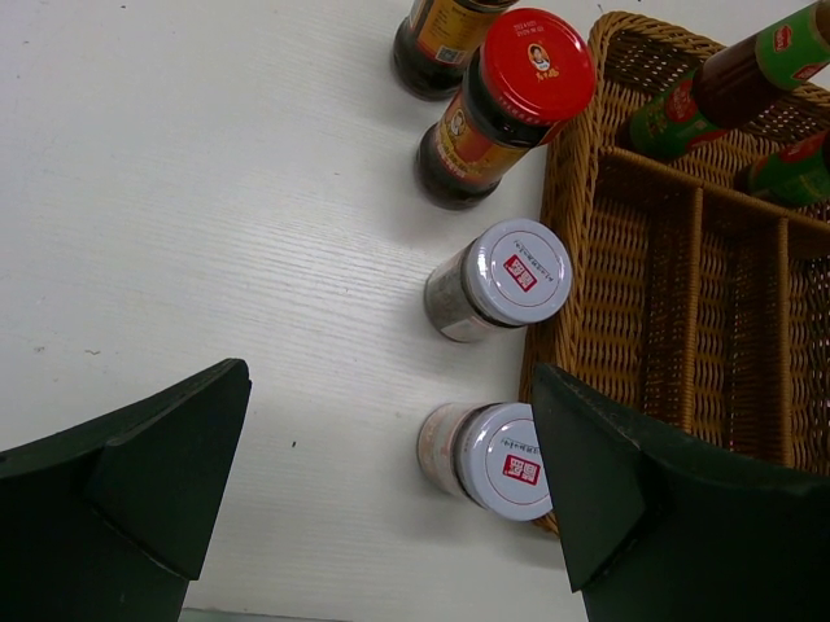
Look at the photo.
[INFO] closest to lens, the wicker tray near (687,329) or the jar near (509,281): the jar
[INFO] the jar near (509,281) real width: 5 cm
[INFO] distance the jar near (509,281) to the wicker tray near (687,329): 16 cm
